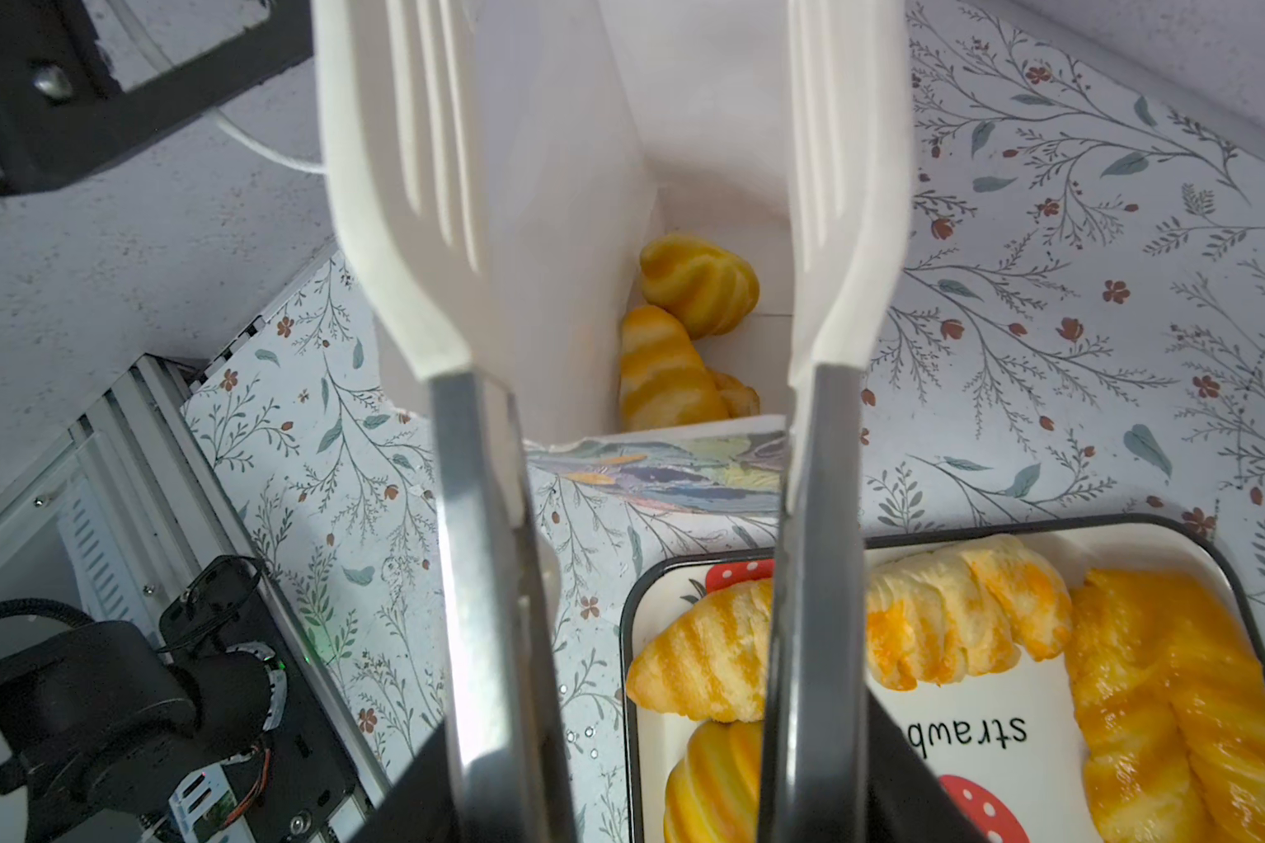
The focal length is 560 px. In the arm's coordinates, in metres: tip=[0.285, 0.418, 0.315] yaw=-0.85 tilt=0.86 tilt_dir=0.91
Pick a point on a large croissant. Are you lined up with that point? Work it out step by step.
Large croissant: at (1204, 788)
Going straight down, the gripper lands at: (751, 612)
Error right in the image: about 0.218 m
Error up in the image: about -0.077 m
Image right, in the arm's axes = (cos(yaw), sin(yaw)) = (cos(-0.85), sin(-0.85)) = (0.660, -0.751)
Image up, in the arm's axes = (-sin(yaw), cos(yaw)) = (0.751, 0.660)
Move = error right * image right + error up * image up = 0.218 * (0.660, -0.751) + (-0.077) * (0.751, 0.660) = (0.086, -0.215) m
Goal = tip + move = (0.285, 0.418) + (0.086, -0.215) = (0.371, 0.203) m
Distance to move = sqrt(0.086^2 + (-0.215)^2) = 0.232 m
Lined up (within 0.02 m)? 0.232 >= 0.02, so no
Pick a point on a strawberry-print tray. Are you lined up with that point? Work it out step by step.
Strawberry-print tray: at (995, 733)
Going straight down, the gripper lands at: (751, 612)
Error right in the image: about 0.132 m
Error up in the image: about -0.062 m
Image right, in the arm's axes = (cos(yaw), sin(yaw)) = (cos(-0.85), sin(-0.85)) = (0.660, -0.751)
Image up, in the arm's axes = (-sin(yaw), cos(yaw)) = (0.751, 0.660)
Move = error right * image right + error up * image up = 0.132 * (0.660, -0.751) + (-0.062) * (0.751, 0.660) = (0.041, -0.140) m
Goal = tip + move = (0.285, 0.418) + (0.041, -0.140) = (0.326, 0.278) m
Distance to move = sqrt(0.041^2 + (-0.140)^2) = 0.146 m
Lined up (within 0.02 m)? 0.146 >= 0.02, so no
